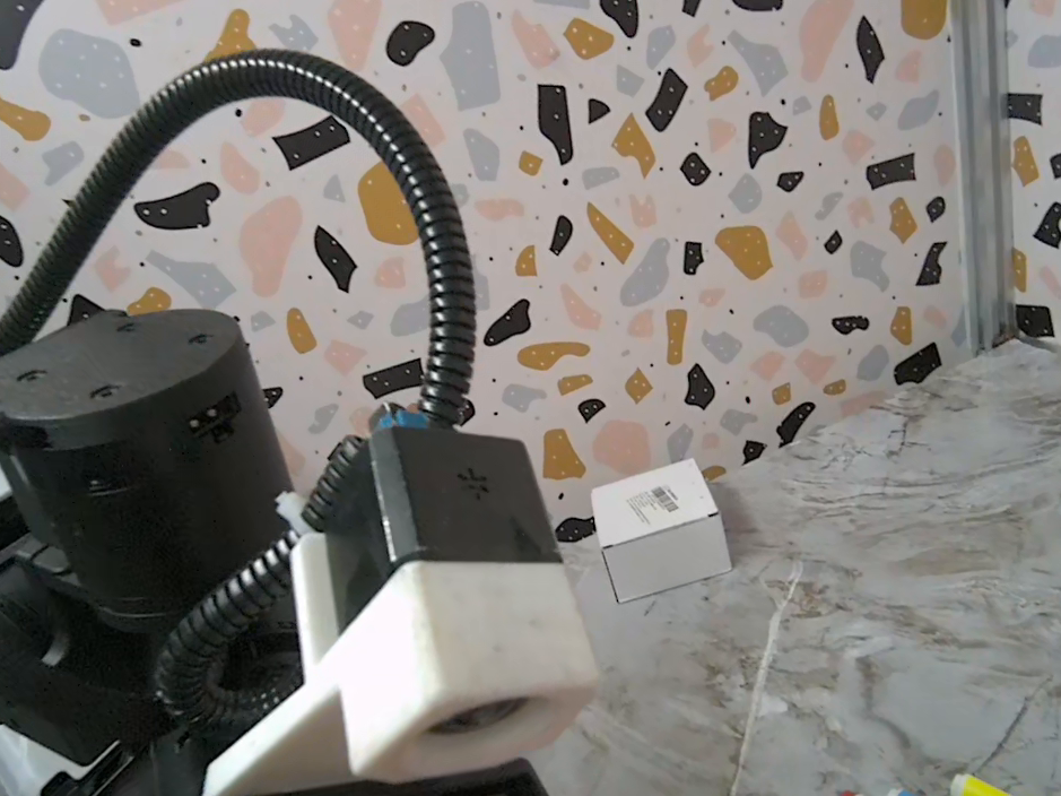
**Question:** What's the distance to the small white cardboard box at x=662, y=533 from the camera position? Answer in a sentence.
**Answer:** Seen from the camera, the small white cardboard box at x=662, y=533 lies at a depth of 22.1 inches.

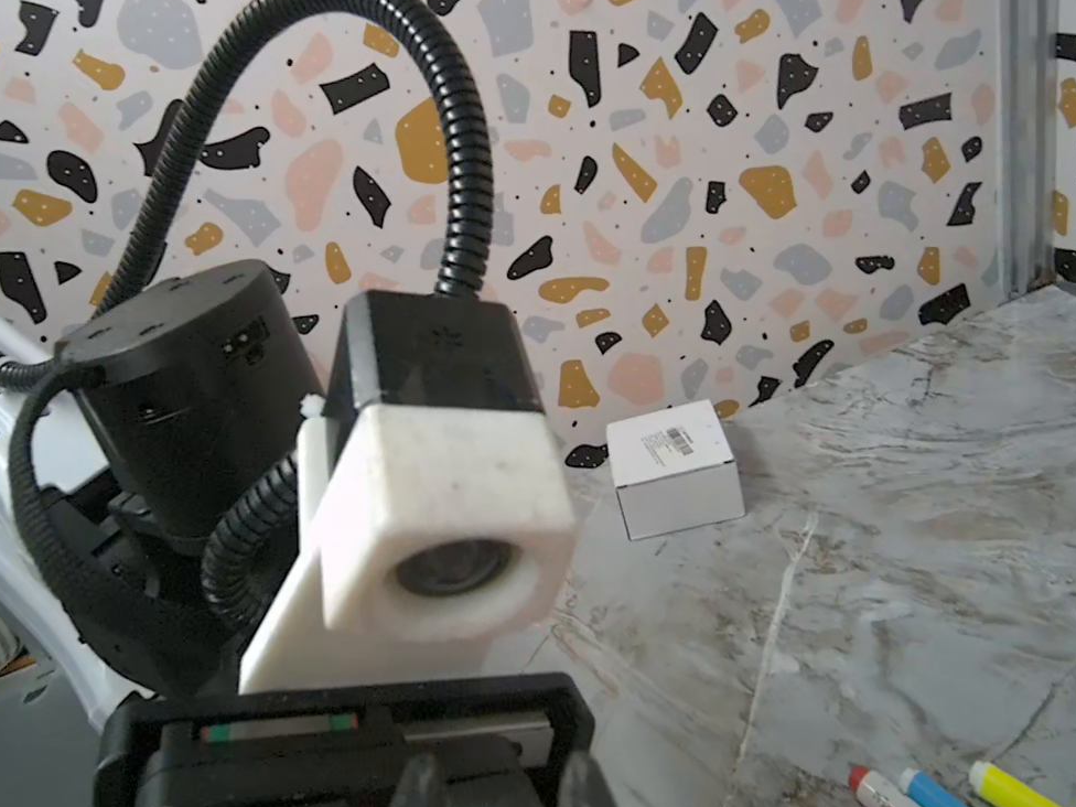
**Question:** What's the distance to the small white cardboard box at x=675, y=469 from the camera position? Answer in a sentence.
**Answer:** Seen from the camera, the small white cardboard box at x=675, y=469 lies at a depth of 22.2 inches.

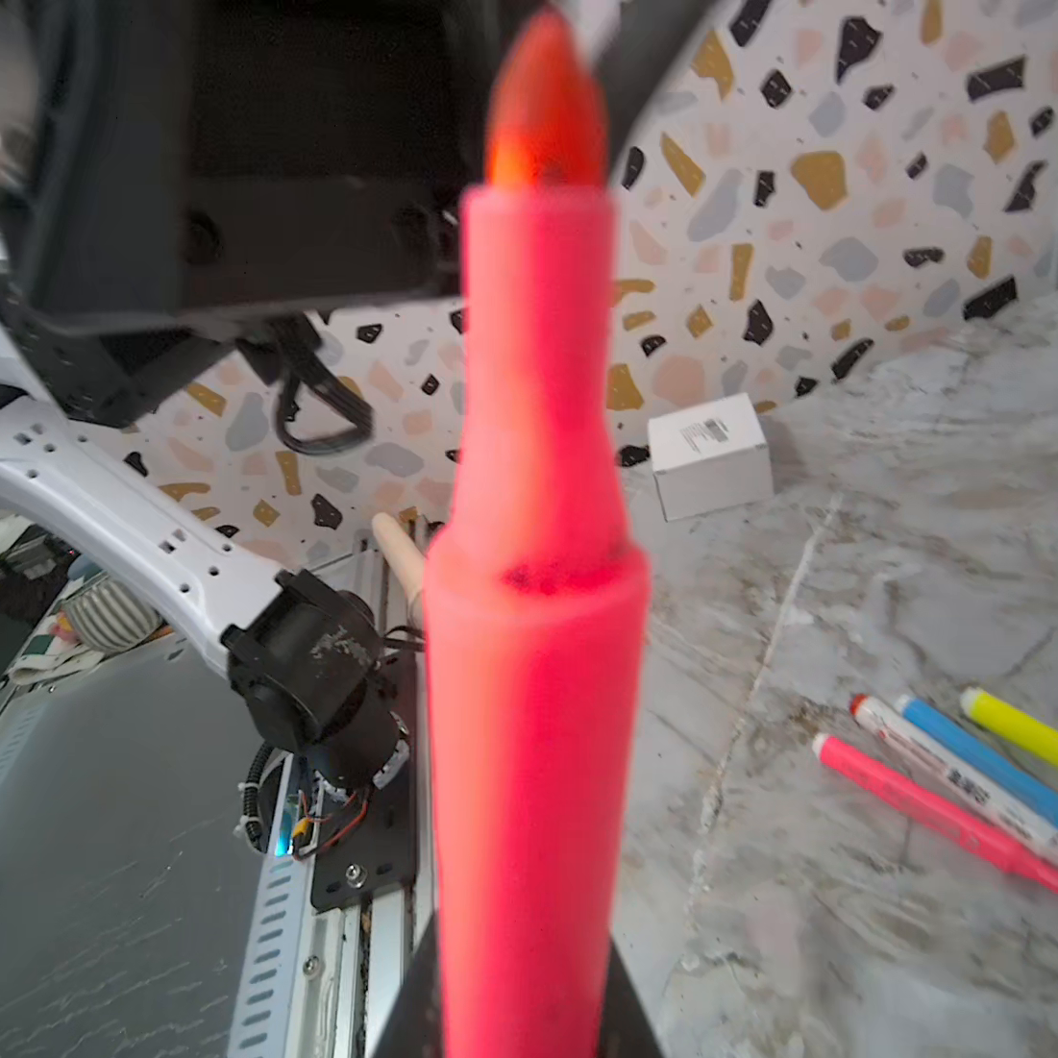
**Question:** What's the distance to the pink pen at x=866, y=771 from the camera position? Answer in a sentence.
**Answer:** Seen from the camera, the pink pen at x=866, y=771 lies at a depth of 13.4 inches.

